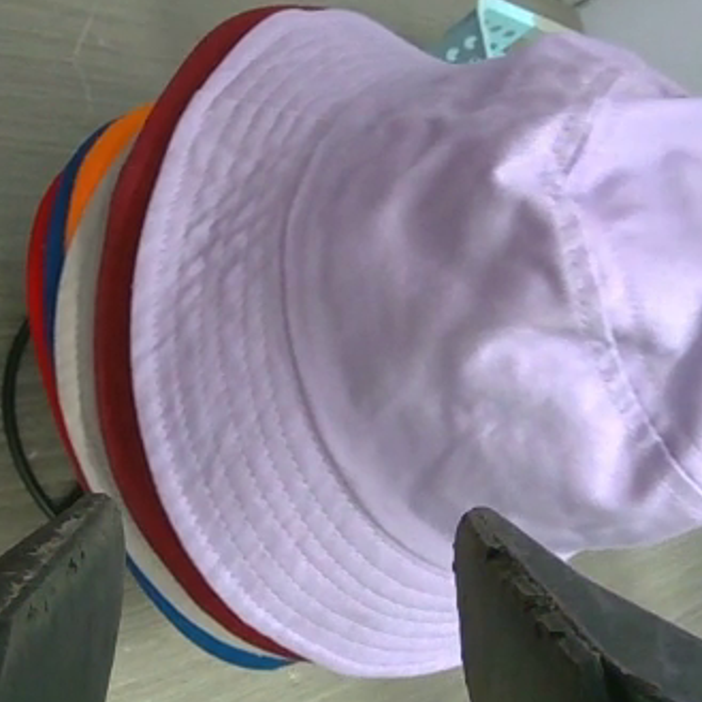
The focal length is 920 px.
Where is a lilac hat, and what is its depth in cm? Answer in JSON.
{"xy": [476, 308], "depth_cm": 21.7}
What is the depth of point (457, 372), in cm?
22.3
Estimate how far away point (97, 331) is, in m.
0.275
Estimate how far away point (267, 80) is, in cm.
28.4
